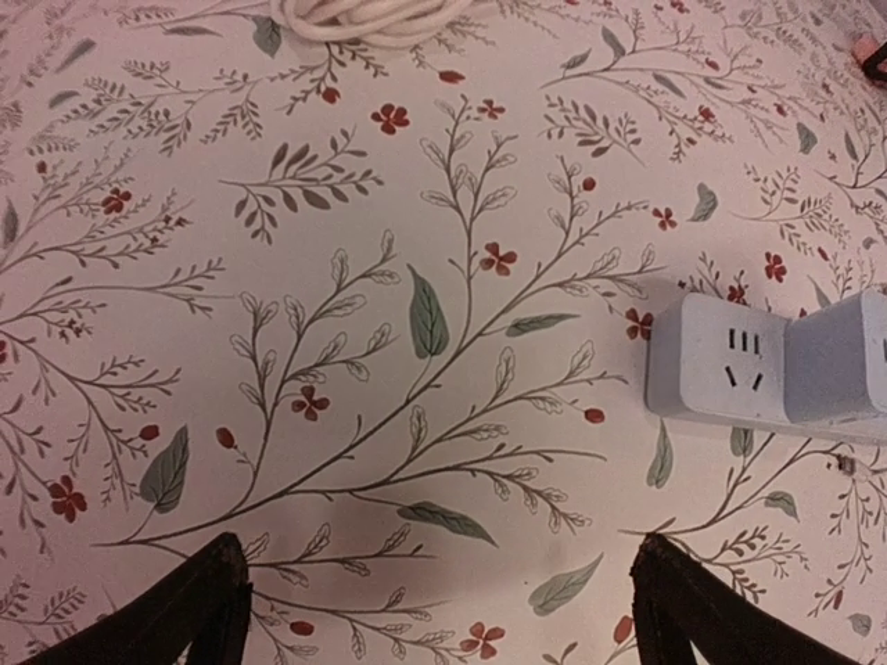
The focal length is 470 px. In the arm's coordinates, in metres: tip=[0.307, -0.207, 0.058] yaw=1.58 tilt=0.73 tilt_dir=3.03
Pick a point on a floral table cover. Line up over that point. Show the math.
Floral table cover: at (334, 294)
Where the gripper would land: (423, 531)
Error right in the picture ~ -0.032 m
Error up in the picture ~ 0.083 m
Picture right, in the arm's axes = (cos(yaw), sin(yaw)) = (cos(1.58), sin(1.58)) = (-0.009, 1.000)
Picture up, in the arm's axes = (-sin(yaw), cos(yaw)) = (-1.000, -0.009)
Move = error right * picture right + error up * picture up = -0.032 * (-0.009, 1.000) + 0.083 * (-1.000, -0.009) = (-0.083, -0.033) m
New position = tip + move = (0.307, -0.207) + (-0.083, -0.033) = (0.224, -0.240) m
Length of the move = sqrt((-0.083)**2 + (-0.033)**2) = 0.089 m
Lined up before moving (within 0.02 m)? 0.089 >= 0.02, so no
